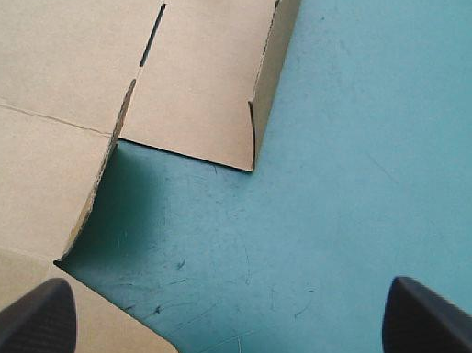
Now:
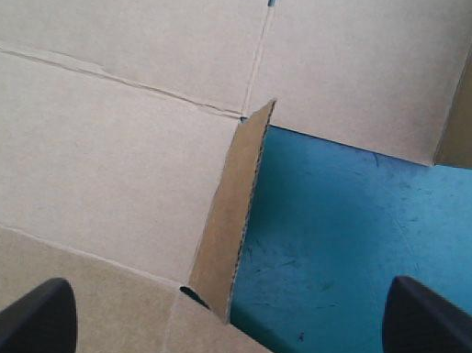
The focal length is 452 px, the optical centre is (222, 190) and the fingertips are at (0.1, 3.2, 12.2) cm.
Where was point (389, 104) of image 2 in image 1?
[221, 130]
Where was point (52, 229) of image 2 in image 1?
out of view
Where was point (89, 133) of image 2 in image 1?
out of view
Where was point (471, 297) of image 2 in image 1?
[284, 264]
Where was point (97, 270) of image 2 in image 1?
out of view
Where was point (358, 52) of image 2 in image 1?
[200, 97]
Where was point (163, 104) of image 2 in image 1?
[55, 127]
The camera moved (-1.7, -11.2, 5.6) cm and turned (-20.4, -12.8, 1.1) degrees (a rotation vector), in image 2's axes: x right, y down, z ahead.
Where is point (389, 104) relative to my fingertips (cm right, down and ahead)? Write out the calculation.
In image 1: (221, 130)
Lens distortion: small
With the camera's turn undone = (221, 130) rotated by (20.4, 12.8, -1.1) degrees = (328, -56)
Disparity in y = -56 - 104 = -160 px
Pixels from centre = -56 - 190 = -246 px
Depth = (focal length × move down - pixels from centre × move ahead) / disparity = (452 × (-11.2) - (-246) × 5.6) / (-160) = (-5062.4 - (-1377.6)) / (-160) = -3684.8 / (-160) = 23.0 cm
Right of the camera = (x - centre x) × depth / focal length = (389 - 222) × 23.0 / 452 = 8.5 cm
Down from the camera = (y - centre y) × depth / focal length = (104 - 190) × 23.0 / 452 = -4.4 cm
From the fingertips = (right, down, depth) - fingertips = (8.5, -4.4, 23.0) - (0.1, 3.2, 12.2) = (8.4, -7.6, 10.8) cm
Would closing now pinch that exact spot? no
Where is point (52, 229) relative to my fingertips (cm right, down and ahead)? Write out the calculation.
In image 1: out of view, so can't triangulate
Depth ≈ 27.5 cm
Right of the camera = (x - centre x) × depth / focal length = (52 - 222) × 27.5 / 452 = -10.3 cm
Down from the camera = (y - centre y) × depth / focal length = (229 - 190) × 27.5 / 452 = 2.4 cm
From the fingertips = (right, down, depth) - fingertips = (-10.3, 2.4, 27.5) - (0.1, 3.2, 12.2) = (-10.4, -0.8, 15.3) cm
Would closing now pinch that exact spot? no
